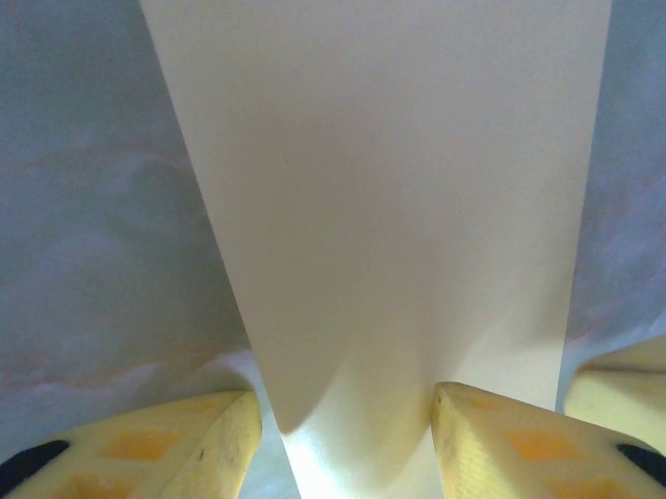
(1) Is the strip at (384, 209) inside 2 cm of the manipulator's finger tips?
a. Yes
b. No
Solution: b
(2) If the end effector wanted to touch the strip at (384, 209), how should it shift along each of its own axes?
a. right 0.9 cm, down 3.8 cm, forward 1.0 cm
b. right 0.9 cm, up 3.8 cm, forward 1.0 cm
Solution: b
